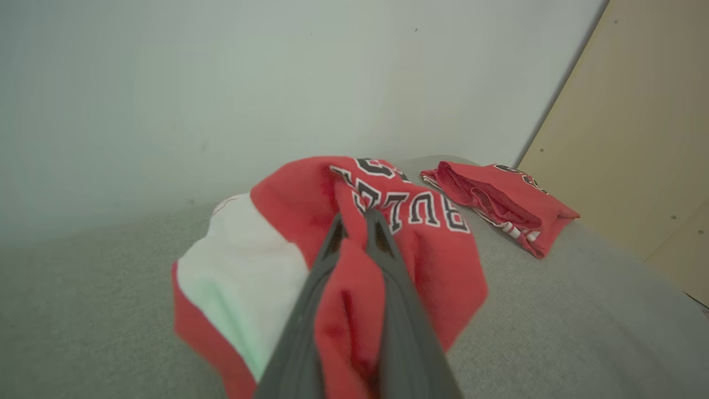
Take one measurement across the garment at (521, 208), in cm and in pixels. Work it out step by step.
Actual span ≈ 17.1 cm
Edge pixels: (453, 162), (559, 233)
Span in pixels = √((559 - 453)² + (233 - 162)²) = 128 px
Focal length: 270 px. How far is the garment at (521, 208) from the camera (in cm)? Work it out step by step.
Depth = focal length · actual span / span in pixels = 270 · 17.1 / 128 = 36.1 cm
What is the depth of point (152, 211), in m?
0.40
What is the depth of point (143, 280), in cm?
18.5
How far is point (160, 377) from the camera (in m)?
0.14
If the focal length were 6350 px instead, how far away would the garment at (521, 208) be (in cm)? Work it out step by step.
Depth = focal length · actual span / span in pixels = 6350 · 17.1 / 128 = 848.3 cm
